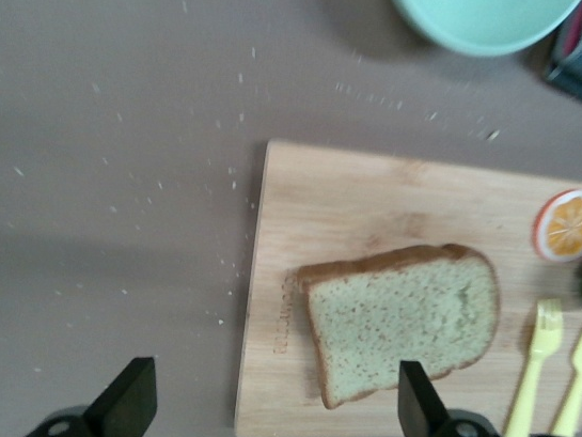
hey which is further back, pixel (575, 106) or the yellow fork at (532, 363)
(A) pixel (575, 106)
(B) the yellow fork at (532, 363)
=> (B)
hey which is further back, the orange slice at (568, 222) or pixel (148, 73)
(A) the orange slice at (568, 222)
(B) pixel (148, 73)
=> (A)
hey which is further back, pixel (125, 263) or pixel (48, 78)
(A) pixel (125, 263)
(B) pixel (48, 78)
=> (A)
Distance, the orange slice at (568, 222) to the yellow fork at (532, 363)?
(A) 7.6 inches
(B) 3.2 inches
(C) 4.9 inches
(D) 2.1 inches
=> (C)
What's the as-the-crow-flies distance from pixel (148, 73) to pixel (300, 185)?
(A) 7.0 inches
(B) 4.5 inches
=> (B)
